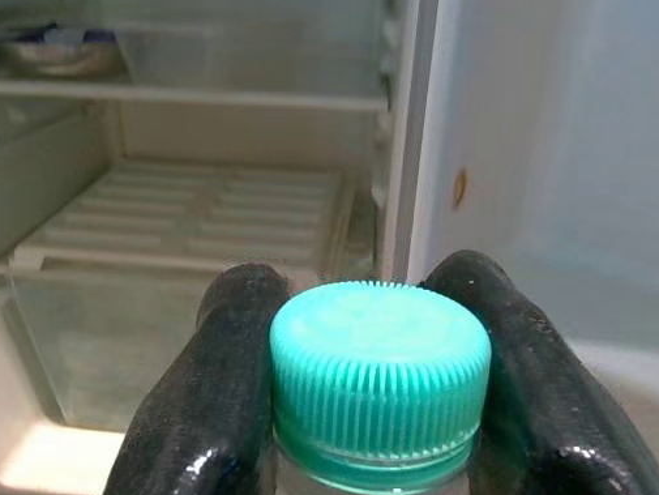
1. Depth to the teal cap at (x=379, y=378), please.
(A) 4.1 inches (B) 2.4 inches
(B)
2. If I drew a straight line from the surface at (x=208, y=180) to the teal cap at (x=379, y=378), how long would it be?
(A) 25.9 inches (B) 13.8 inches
(A)
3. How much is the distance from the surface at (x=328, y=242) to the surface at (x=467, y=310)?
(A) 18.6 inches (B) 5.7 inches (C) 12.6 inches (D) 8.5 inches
(A)
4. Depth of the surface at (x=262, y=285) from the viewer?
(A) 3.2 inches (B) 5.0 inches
(A)
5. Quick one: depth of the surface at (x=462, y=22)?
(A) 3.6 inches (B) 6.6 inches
(B)
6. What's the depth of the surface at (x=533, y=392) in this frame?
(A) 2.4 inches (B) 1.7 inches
(A)
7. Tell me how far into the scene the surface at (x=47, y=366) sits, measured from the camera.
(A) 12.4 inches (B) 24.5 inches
(B)
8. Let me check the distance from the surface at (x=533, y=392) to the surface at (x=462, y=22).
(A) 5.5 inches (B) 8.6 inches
(A)
